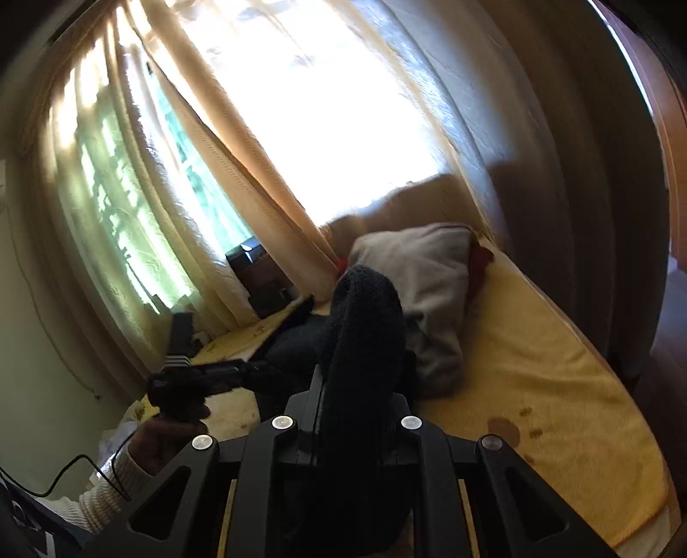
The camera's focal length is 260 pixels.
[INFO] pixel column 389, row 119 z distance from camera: 0.473 meters
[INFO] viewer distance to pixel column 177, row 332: 0.275 meters
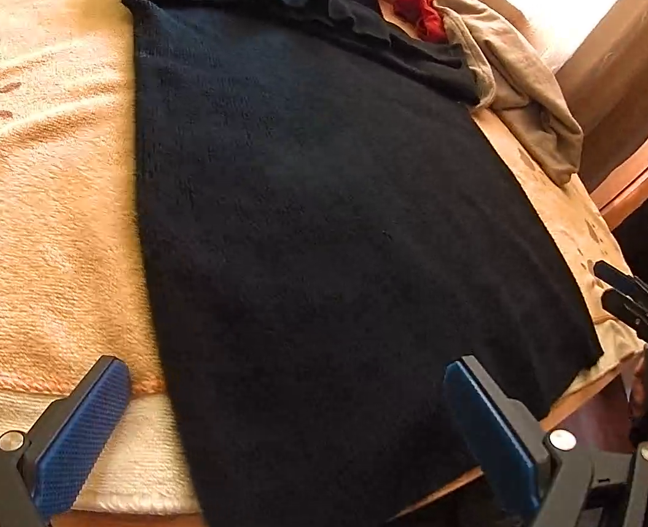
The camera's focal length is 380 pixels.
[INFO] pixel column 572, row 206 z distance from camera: 0.432 meters
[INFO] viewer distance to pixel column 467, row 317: 0.182 meters
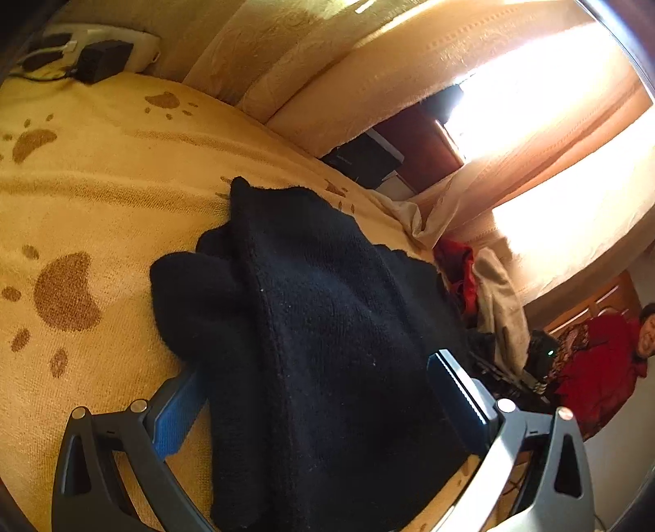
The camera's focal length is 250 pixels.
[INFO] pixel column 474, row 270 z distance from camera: 0.433 meters
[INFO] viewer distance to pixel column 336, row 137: 0.277 meters
